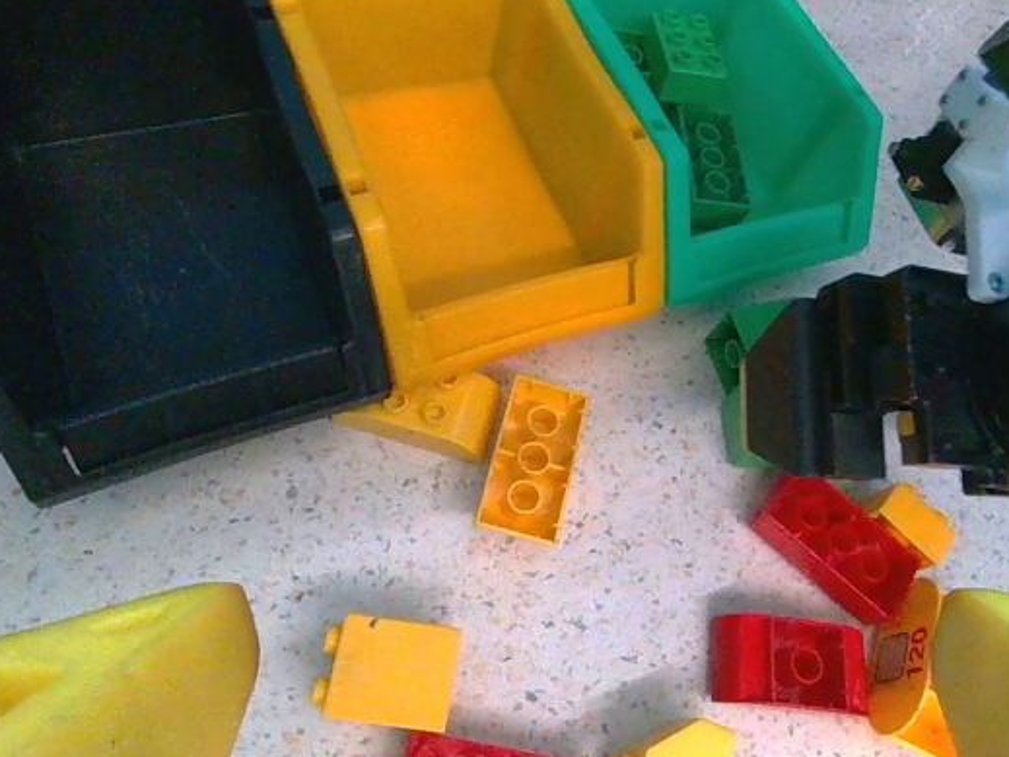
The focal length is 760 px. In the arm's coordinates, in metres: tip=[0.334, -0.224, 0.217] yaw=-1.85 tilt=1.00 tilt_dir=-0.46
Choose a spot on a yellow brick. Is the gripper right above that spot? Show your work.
Yellow brick: pixel (393, 672)
Spot straight below the gripper: (448, 712)
Gap right in the picture ≈ -0.018 m
Gap up in the picture ≈ 0.012 m
Picture right, in the arm's axes = (cos(yaw), sin(yaw)) = (cos(-1.85), sin(-1.85)) = (-0.276, -0.961)
Picture up, in the arm's axes = (-sin(yaw), cos(yaw)) = (0.961, -0.276)
Move = gap right × picture right + gap up × picture up = -0.018 × (-0.276, -0.961) + 0.012 × (0.961, -0.276) = (0.017, 0.014) m
New position = tip + move = (0.334, -0.224) + (0.017, 0.014) = (0.351, -0.210) m
Length of the move = √(0.017² + 0.014²) = 0.022 m
Lined up (within 0.02 m)? 0.022 ≥ 0.02, so no
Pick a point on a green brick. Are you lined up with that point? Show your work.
Green brick: pixel (683, 51)
Spot straight below the gripper: (448, 712)
Gap right in the picture ≈ 0.087 m
Gap up in the picture ≈ 0.302 m
Picture right, in the arm's axes = (cos(yaw), sin(yaw)) = (cos(-1.85), sin(-1.85)) = (-0.276, -0.961)
Picture up, in the arm's axes = (-sin(yaw), cos(yaw)) = (0.961, -0.276)
Move = gap right × picture right + gap up × picture up = 0.087 × (-0.276, -0.961) + 0.302 × (0.961, -0.276) = (0.266, -0.167) m
New position = tip + move = (0.334, -0.224) + (0.266, -0.167) = (0.600, -0.391) m
Length of the move = √(0.266² + (-0.167)²) = 0.314 m
Lined up (within 0.02 m)? 0.314 ≥ 0.02, so no
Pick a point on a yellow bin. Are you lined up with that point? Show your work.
Yellow bin: pixel (500, 172)
Spot straight below the gripper: (448, 712)
Gap right in the picture ≈ 0.006 m
Gap up in the picture ≈ 0.244 m
Picture right, in the arm's axes = (cos(yaw), sin(yaw)) = (cos(-1.85), sin(-1.85)) = (-0.276, -0.961)
Picture up, in the arm's axes = (-sin(yaw), cos(yaw)) = (0.961, -0.276)
Move = gap right × picture right + gap up × picture up = 0.006 × (-0.276, -0.961) + 0.244 × (0.961, -0.276) = (0.233, -0.073) m
New position = tip + move = (0.334, -0.224) + (0.233, -0.073) = (0.567, -0.297) m
Length of the move = √(0.233² + (-0.073)²) = 0.244 m
Lined up (within 0.02 m)? 0.244 ≥ 0.02, so no
